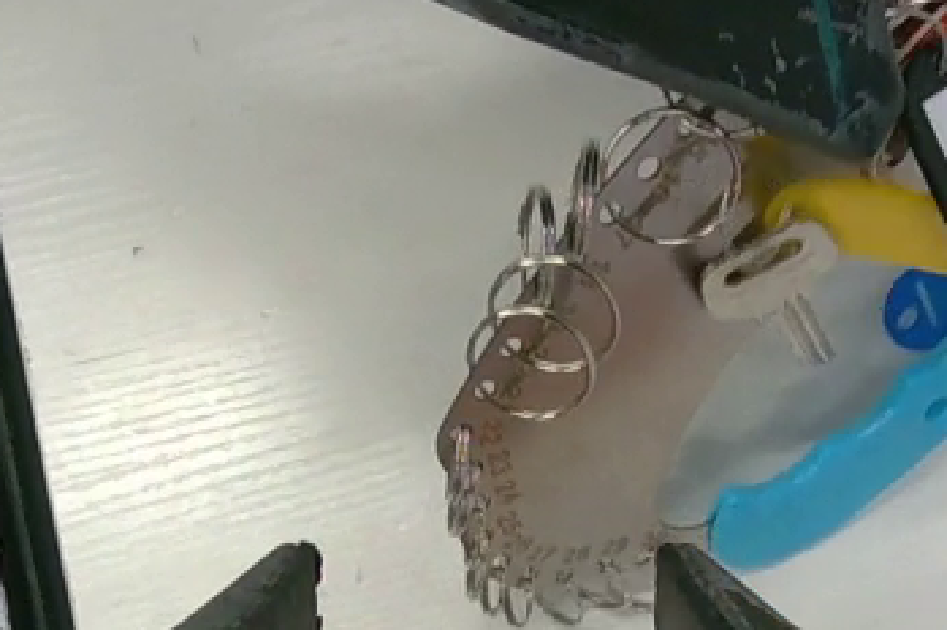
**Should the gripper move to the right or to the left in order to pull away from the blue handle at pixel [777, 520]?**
Left.

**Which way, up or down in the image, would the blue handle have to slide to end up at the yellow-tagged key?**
Up.

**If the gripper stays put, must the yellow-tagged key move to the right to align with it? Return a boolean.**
False

